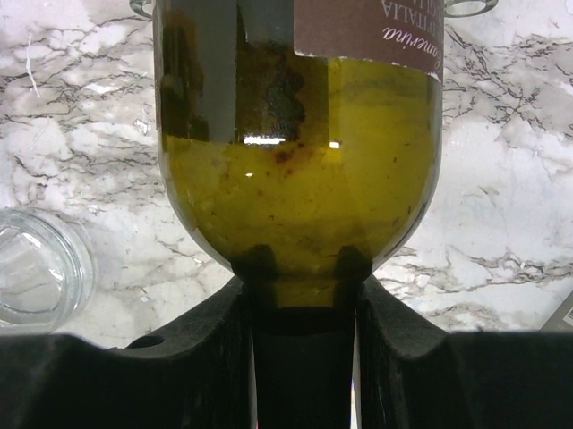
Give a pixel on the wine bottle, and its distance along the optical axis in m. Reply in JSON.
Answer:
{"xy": [300, 179], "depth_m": 0.087}

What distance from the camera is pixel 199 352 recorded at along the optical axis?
68mm

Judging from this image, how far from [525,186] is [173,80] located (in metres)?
0.25

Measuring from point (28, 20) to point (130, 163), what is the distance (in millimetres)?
111

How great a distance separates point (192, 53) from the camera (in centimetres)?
9.0

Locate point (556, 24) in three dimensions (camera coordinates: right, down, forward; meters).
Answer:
(0.178, -0.126, 0.239)

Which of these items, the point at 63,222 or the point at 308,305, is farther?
the point at 63,222

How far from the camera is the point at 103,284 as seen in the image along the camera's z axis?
29.5cm

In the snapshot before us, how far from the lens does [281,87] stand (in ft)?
0.28

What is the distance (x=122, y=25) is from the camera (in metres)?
0.27

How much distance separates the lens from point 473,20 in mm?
244

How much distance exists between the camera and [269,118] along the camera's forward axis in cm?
8.5

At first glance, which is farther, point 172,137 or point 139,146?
point 139,146

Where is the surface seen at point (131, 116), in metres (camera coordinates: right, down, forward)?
(-0.105, -0.067, 0.274)

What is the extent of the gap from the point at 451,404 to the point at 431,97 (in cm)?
7.9

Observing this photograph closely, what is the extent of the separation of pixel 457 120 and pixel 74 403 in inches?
10.50

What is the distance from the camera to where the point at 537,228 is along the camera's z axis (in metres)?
0.26

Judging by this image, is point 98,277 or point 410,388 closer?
point 410,388
